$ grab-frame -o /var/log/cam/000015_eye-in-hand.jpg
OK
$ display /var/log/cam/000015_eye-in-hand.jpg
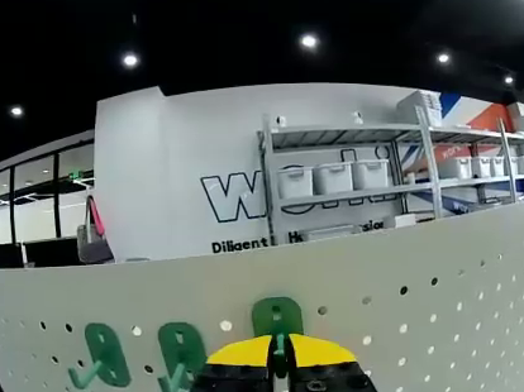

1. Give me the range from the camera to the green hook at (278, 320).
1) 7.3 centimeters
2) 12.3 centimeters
2
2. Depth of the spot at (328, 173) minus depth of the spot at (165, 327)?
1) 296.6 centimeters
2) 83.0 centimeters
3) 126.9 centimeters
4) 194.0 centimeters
4
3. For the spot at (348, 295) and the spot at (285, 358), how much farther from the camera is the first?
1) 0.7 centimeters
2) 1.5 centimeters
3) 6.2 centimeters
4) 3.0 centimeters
4
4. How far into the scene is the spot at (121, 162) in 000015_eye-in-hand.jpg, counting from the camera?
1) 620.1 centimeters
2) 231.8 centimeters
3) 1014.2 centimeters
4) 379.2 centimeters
2
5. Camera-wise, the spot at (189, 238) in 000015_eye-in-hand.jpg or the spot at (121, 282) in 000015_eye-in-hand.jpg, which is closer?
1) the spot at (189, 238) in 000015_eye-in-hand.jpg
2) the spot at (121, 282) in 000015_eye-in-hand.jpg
2
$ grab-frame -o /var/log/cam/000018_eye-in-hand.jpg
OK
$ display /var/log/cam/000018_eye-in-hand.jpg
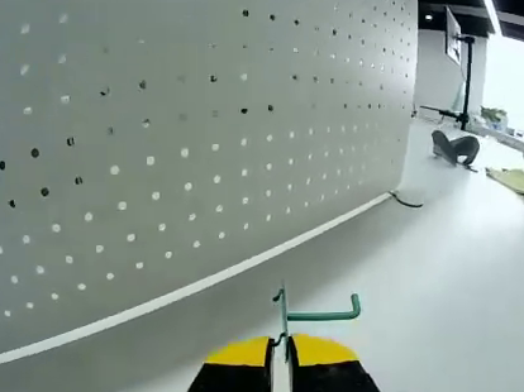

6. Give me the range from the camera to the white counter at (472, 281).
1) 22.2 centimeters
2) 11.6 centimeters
1
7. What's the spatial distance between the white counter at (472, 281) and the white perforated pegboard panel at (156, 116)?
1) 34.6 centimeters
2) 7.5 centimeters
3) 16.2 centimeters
1
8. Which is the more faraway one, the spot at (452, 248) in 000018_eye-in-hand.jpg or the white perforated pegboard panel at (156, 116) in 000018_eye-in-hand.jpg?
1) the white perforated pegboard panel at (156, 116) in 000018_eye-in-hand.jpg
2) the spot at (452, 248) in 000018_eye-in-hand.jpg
2
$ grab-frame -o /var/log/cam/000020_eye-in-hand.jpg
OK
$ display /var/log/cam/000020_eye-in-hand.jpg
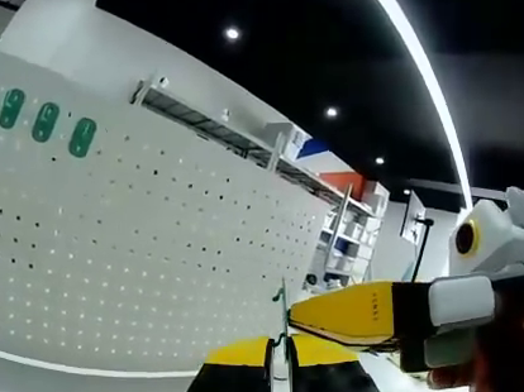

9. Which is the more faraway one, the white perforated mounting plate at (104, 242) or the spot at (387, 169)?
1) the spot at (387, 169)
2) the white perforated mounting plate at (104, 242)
1
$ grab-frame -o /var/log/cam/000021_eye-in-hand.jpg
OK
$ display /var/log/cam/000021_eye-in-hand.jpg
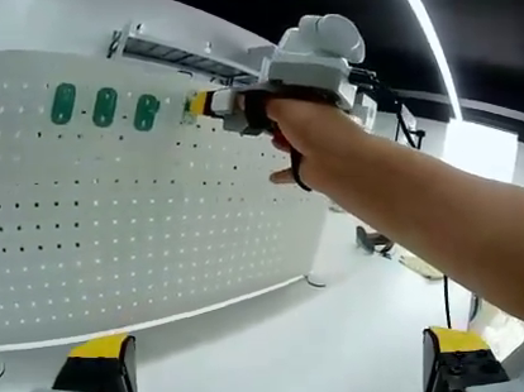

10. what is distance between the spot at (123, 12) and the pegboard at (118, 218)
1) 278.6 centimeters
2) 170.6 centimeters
1
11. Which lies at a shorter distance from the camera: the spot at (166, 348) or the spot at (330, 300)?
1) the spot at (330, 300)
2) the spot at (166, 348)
2
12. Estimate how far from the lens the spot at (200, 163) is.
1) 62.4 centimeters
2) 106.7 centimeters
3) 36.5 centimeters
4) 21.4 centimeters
3
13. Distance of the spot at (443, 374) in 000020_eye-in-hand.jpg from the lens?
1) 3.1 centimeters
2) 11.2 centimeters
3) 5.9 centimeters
2
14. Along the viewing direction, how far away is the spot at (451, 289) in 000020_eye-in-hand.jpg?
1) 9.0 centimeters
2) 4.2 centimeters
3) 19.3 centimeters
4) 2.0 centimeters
1
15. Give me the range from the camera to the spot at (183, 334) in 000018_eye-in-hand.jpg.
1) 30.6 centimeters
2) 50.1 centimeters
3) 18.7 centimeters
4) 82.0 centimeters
3
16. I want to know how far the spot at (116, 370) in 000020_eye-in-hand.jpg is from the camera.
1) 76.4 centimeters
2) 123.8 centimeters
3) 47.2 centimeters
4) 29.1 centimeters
4
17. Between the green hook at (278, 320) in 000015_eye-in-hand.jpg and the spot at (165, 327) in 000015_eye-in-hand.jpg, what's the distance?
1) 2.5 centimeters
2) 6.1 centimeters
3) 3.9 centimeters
2
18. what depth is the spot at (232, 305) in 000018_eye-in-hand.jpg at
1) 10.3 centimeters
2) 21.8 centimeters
2
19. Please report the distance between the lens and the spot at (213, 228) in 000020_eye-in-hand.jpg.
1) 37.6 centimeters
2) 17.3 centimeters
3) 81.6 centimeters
1
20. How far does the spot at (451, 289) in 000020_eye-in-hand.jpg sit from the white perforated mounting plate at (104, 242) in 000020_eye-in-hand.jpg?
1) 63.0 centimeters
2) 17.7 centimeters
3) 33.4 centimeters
3
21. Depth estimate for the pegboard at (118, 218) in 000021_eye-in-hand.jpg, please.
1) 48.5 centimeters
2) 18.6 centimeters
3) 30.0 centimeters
3
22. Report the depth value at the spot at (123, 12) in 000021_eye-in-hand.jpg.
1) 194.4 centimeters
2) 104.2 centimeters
1
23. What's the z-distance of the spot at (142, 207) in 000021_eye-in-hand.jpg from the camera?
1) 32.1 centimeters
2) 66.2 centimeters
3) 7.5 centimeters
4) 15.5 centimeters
1
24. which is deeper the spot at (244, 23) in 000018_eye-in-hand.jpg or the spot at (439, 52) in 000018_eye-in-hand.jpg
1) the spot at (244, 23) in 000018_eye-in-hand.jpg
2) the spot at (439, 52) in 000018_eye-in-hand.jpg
2
